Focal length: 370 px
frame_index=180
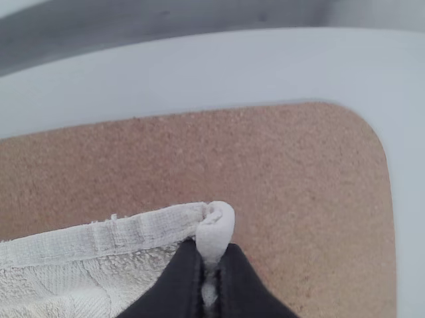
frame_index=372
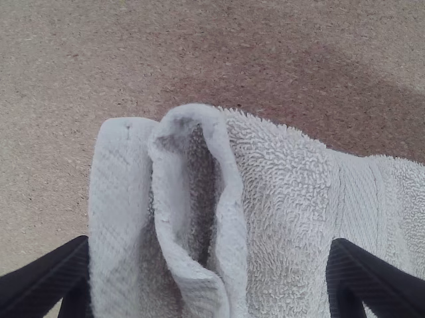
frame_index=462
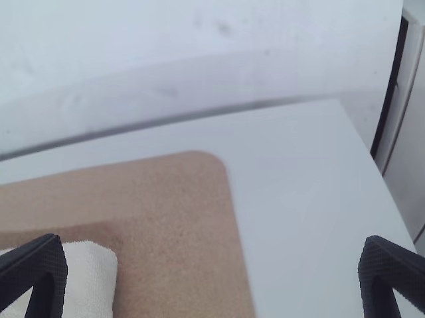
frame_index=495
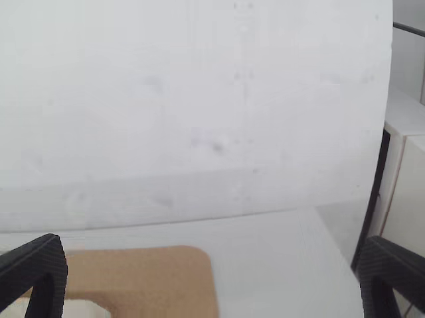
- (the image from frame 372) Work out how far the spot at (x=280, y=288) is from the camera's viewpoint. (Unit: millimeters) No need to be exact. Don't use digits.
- One hundred fifty-one millimetres
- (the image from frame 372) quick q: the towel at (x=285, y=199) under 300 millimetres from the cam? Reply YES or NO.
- YES
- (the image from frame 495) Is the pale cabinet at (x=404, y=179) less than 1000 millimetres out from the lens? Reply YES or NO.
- YES
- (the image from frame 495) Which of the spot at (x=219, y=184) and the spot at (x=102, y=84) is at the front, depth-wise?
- The spot at (x=102, y=84)
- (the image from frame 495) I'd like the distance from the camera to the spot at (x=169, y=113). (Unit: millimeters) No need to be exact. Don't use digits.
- Five hundred thirty-nine millimetres
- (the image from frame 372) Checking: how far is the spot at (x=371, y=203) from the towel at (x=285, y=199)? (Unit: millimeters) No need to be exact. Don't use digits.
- Forty-four millimetres
